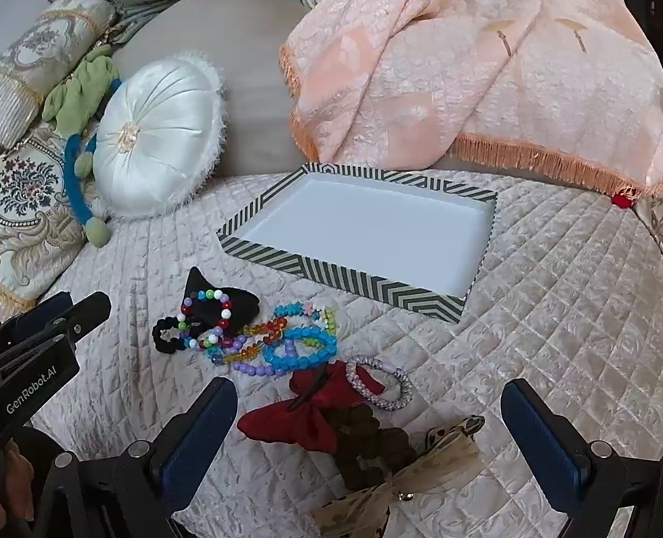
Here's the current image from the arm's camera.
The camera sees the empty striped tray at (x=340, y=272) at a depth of 0.324 m.
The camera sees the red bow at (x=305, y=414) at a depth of 0.188 m.
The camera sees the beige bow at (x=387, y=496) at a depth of 0.163 m.
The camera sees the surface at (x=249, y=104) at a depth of 0.609 m.
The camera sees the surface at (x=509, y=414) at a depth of 0.091 m.
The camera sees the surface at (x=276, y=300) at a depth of 0.351 m.
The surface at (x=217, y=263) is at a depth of 0.432 m.
